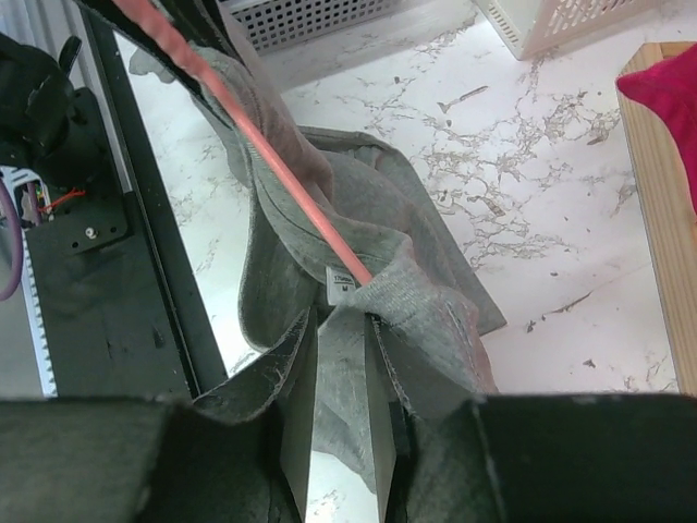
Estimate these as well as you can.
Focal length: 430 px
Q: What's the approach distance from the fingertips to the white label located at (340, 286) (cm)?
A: Ignoring sideways offset, the white label located at (340, 286) is ahead of the fingertips along the gripper's pointing direction by 3.2 centimetres.
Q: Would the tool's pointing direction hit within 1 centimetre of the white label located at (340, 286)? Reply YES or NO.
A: NO
